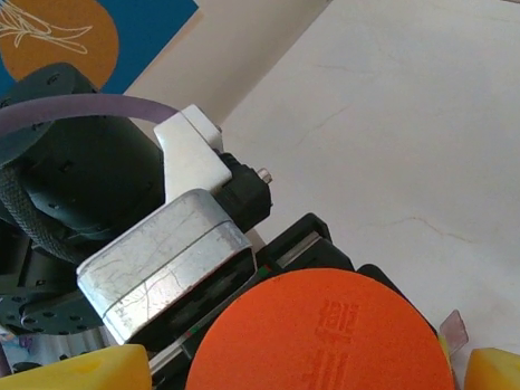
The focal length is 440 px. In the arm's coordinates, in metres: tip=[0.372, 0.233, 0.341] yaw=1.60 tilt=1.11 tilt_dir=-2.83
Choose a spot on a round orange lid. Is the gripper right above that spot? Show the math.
Round orange lid: pixel (319, 378)
Going straight down, the gripper lands at: (307, 367)
Offset right in the image ≈ 0.010 m
Offset up in the image ≈ -0.005 m
Image right, in the arm's axes = (cos(yaw), sin(yaw)) = (cos(1.60), sin(1.60)) = (-0.029, 1.000)
Image up, in the arm's axes = (-sin(yaw), cos(yaw)) = (-1.000, -0.029)
Move = offset right · image right + offset up · image up = 0.010 · (-0.029, 1.000) + (-0.005) · (-1.000, -0.029) = (0.005, 0.010) m
Target = tip + move = (0.372, 0.233) + (0.005, 0.010) = (0.377, 0.243) m
Length of the move = √(0.005² + 0.010²) = 0.011 m
Lined up (within 0.02 m)? 0.011 < 0.02, so yes
